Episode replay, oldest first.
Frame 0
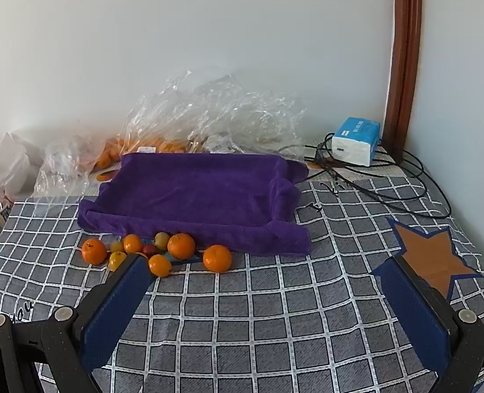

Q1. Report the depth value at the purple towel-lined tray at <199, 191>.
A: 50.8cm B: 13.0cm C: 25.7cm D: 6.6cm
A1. A

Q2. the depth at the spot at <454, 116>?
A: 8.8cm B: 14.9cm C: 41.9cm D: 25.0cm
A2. C

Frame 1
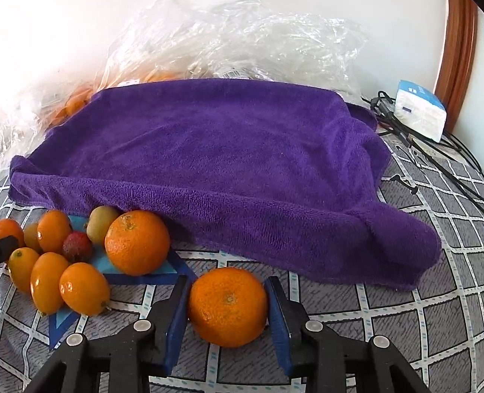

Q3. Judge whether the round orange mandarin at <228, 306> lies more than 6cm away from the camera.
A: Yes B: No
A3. A

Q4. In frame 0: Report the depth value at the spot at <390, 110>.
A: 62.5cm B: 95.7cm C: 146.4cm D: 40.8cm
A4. A

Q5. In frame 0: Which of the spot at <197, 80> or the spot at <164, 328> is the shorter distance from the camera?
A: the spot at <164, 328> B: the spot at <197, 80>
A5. A

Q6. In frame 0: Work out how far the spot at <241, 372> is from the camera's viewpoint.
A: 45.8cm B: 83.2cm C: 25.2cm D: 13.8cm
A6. C

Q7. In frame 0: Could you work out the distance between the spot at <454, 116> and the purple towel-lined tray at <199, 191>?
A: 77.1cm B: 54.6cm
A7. B

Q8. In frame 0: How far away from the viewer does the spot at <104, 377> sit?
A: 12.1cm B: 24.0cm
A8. B

